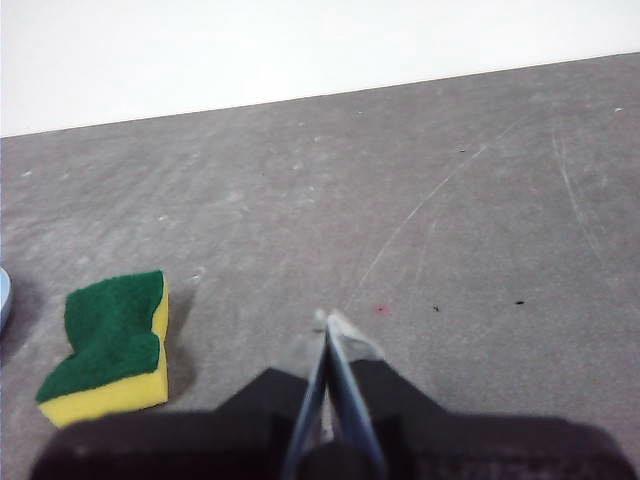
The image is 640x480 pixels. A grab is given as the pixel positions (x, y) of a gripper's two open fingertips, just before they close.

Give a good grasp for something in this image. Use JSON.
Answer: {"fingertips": [[60, 355], [180, 332]]}

